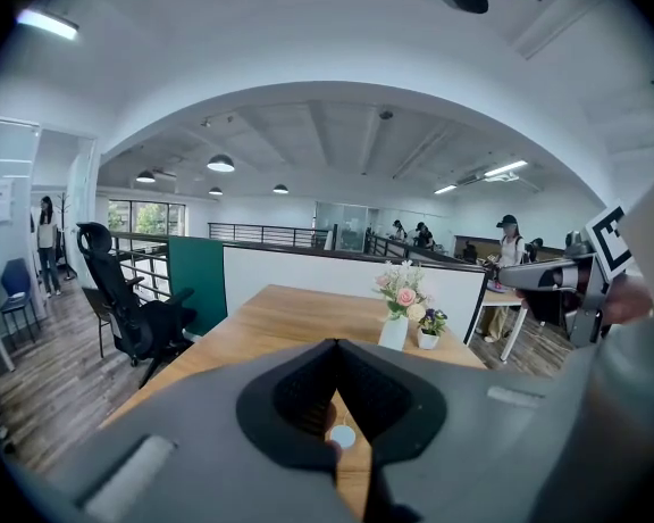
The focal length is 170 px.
Q1. Tell me the distance from the viewpoint to the spot at x=261, y=164. Report lengths in feet.
A1. 16.6ft

Q2. The spot at x=427, y=123 is further than the spot at x=221, y=242 by how much (feet)?
A2. 5.0ft

Q3. Compute the depth of the spot at x=348, y=268 in camera coordinates. Report lengths in feet.
A3. 3.2ft

Q4. What's the depth to the spot at x=281, y=194 (feet)?
A4. 18.1ft

Q5. Find the distance between the spot at x=449, y=157 and the camera. Report lengths in feet.
A5. 11.5ft

Q6. what depth is the spot at x=403, y=132 at
Report lengths in feet.
A6. 10.0ft

Q7. Between the spot at x=348, y=268 and the spot at x=427, y=123, what's the distance (feet)?
A7. 12.3ft

